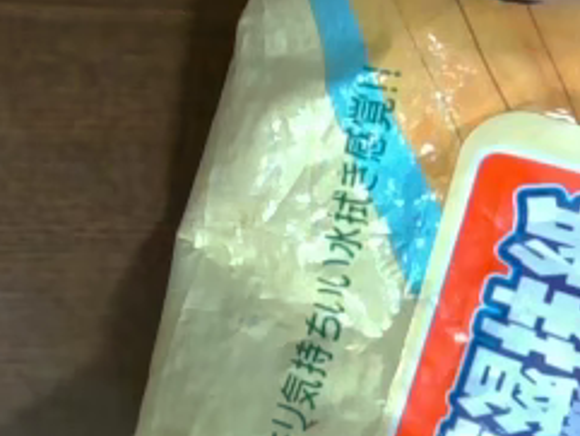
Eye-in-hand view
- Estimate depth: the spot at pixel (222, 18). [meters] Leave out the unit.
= 0.157
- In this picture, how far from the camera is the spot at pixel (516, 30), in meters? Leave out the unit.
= 0.126
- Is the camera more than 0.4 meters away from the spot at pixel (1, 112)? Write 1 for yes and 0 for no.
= 0
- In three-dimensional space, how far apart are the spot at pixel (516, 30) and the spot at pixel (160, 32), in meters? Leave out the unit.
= 0.070
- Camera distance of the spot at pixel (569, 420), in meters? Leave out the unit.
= 0.141
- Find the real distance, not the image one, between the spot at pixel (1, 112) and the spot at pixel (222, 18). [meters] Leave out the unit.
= 0.051
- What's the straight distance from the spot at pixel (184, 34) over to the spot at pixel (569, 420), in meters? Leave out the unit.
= 0.103
